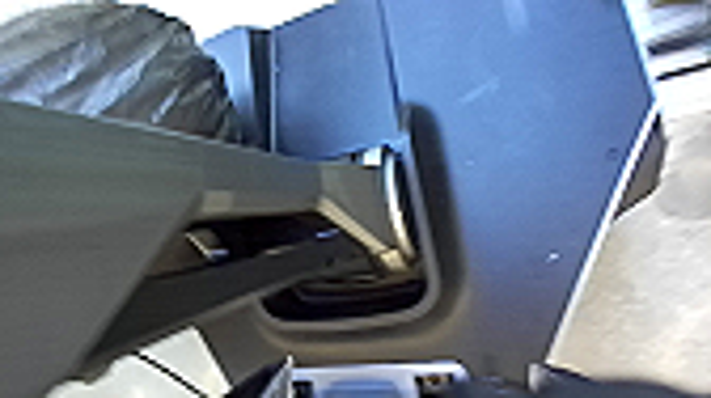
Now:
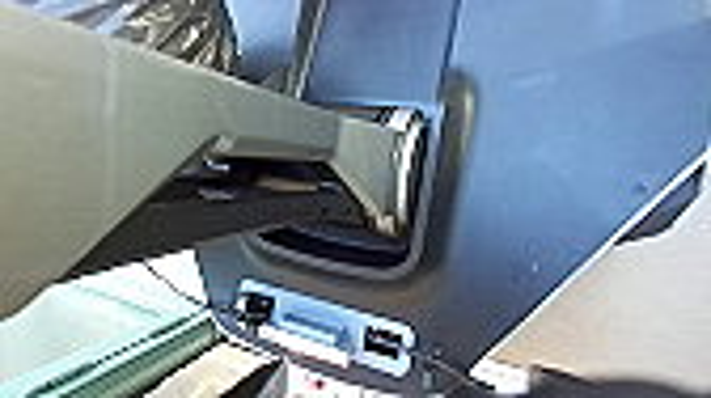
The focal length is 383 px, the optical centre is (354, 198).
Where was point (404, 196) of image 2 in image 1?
[401, 227]
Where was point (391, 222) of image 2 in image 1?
[398, 256]
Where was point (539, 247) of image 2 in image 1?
[549, 233]
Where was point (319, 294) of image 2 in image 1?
[355, 359]
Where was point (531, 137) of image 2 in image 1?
[498, 136]
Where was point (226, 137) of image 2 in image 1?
[210, 197]
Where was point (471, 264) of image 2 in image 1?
[492, 273]
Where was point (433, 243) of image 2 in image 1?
[447, 266]
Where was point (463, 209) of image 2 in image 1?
[463, 223]
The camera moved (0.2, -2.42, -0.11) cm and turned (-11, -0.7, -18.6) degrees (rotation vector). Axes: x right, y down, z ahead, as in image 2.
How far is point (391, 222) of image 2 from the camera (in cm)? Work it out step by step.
In image 1: (398, 256)
Lens distortion: small
Corrected for the turn = (398, 256) rotated by (11, 0.7, 18.6) degrees = (393, 195)
Parallax in y = 195 - 222 = -27 px
Pixels from centre = 195 - 198 = -3 px
Depth = (focal length × move down - pixels from centre × move ahead) / parallax = (383 × (-2.42) - (-3) × (-0.11)) / (-27) = (-926.86 - 0.33) / (-27) = -927.19 / (-27) = 34.3 cm
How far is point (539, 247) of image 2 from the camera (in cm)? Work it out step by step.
In image 1: (549, 233)
Lens distortion: small
Corrected for the turn = (549, 233) rotated by (11, 0.7, 18.6) degrees = (543, 221)
Parallax in y = 221 - 247 = -26 px
Pixels from centre = 221 - 198 = 23 px
Depth = (focal length × move down - pixels from centre × move ahead) / parallax = (383 × (-2.42) - 23 × (-0.11)) / (-26) = (-926.86 - (-2.53)) / (-26) = -924.33 / (-26) = 35.6 cm
